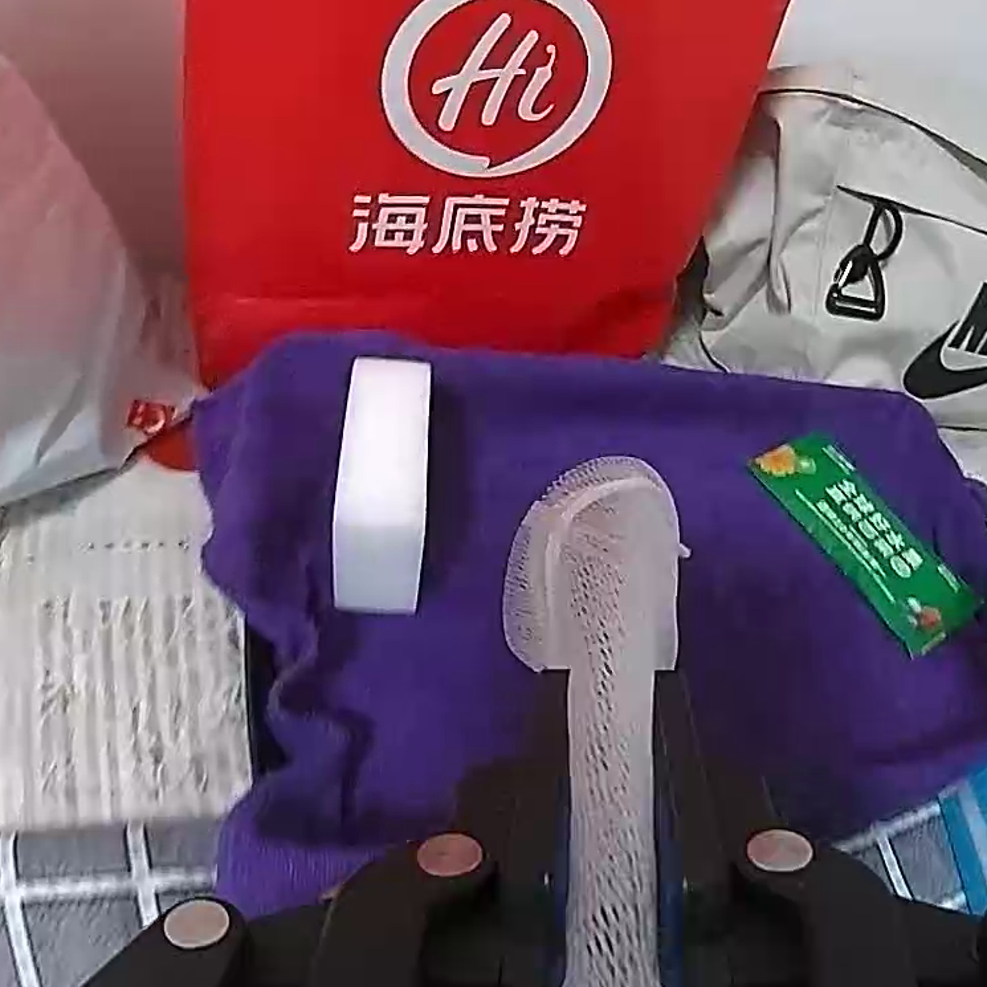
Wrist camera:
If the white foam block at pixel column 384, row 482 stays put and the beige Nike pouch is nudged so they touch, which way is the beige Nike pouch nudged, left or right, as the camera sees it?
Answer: left
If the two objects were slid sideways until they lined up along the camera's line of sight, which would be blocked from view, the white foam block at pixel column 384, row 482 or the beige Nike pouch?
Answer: the beige Nike pouch
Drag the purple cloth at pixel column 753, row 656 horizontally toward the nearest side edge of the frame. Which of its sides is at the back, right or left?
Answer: left
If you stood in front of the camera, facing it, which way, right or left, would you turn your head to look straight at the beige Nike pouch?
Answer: left
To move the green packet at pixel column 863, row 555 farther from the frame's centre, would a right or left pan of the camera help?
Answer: left
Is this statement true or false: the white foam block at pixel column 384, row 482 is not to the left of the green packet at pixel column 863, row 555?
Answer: false
